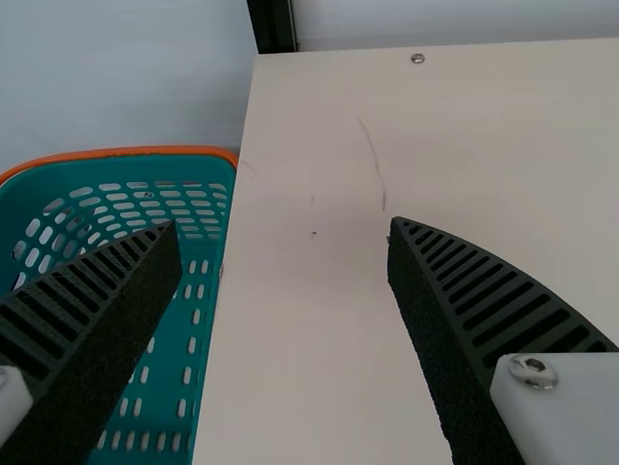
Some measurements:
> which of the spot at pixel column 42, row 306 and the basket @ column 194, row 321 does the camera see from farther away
the basket @ column 194, row 321
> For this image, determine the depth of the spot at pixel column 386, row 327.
approx. 27.0 centimeters
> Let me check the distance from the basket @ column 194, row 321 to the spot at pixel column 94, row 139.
approx. 34.0 centimeters
